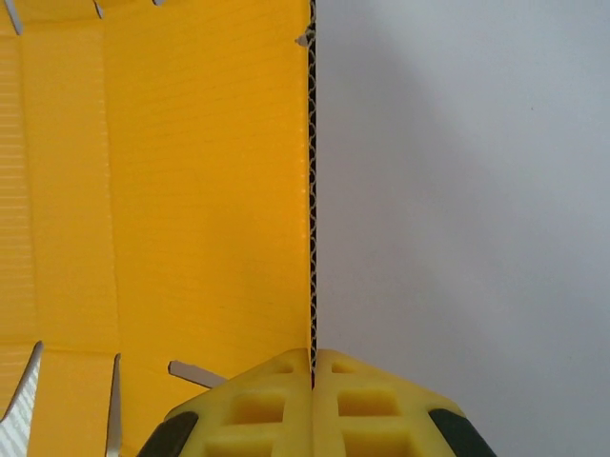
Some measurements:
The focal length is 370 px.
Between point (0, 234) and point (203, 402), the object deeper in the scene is point (0, 234).
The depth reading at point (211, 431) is 2.3 inches.
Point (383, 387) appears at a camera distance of 2.8 inches.
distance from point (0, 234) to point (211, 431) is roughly 5.5 inches
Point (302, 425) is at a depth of 2.3 inches.
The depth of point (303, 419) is 2.4 inches.
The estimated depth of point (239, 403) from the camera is 2.8 inches.
